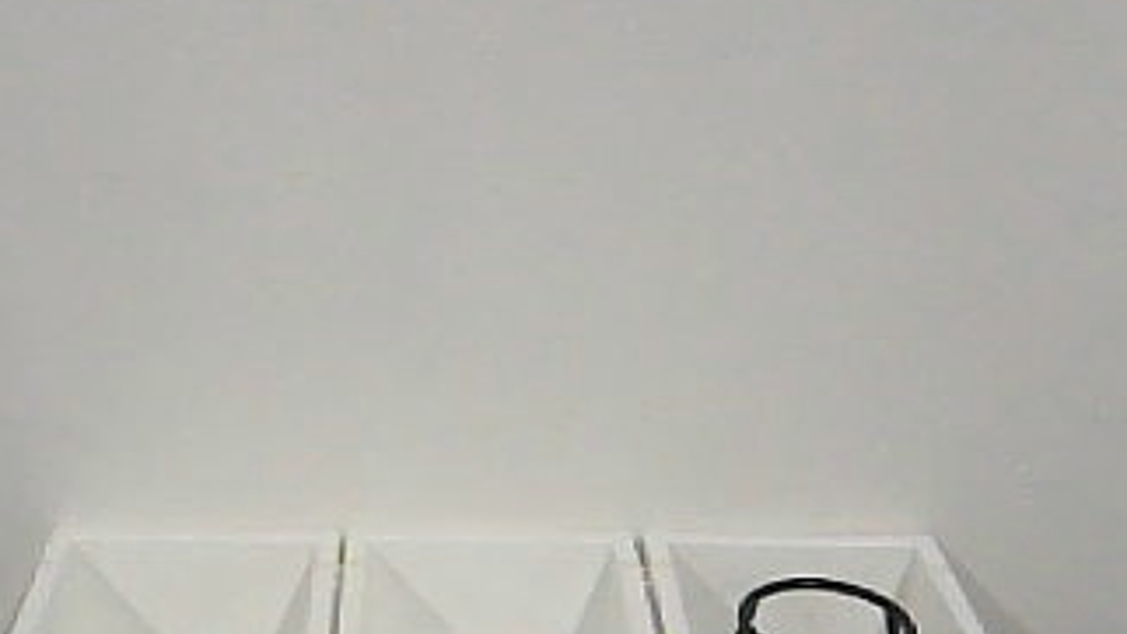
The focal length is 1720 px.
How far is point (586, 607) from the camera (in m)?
0.924
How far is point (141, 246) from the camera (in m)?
0.855
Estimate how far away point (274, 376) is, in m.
0.887
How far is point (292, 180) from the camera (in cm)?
84.7
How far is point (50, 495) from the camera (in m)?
0.911
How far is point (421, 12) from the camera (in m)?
0.811
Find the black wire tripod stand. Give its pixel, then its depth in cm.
(824, 625), 92.0 cm
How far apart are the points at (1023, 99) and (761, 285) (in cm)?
15.1
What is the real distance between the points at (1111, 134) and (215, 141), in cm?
43.6
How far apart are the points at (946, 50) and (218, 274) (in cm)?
36.8
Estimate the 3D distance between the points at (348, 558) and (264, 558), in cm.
4.9
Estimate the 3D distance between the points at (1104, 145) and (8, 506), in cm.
58.3
